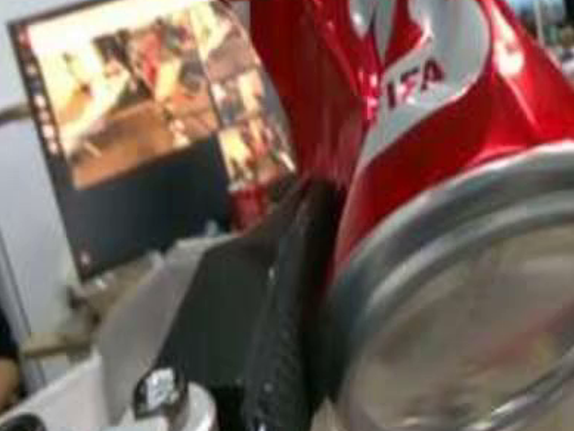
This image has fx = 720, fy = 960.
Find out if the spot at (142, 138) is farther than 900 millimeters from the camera Yes.
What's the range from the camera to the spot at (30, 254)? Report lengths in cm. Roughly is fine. From where the picture was taken, the spot at (30, 254) is about 313 centimeters away.
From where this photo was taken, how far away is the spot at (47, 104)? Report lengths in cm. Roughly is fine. The spot at (47, 104) appears at a camera distance of 137 centimeters.
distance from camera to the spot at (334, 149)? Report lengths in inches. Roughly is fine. The estimated depth of the spot at (334, 149) from the camera is 4 inches.
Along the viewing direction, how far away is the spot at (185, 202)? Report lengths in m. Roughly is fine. Seen from the camera, the spot at (185, 202) lies at a depth of 1.46 meters.
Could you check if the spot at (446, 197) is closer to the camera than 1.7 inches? No.
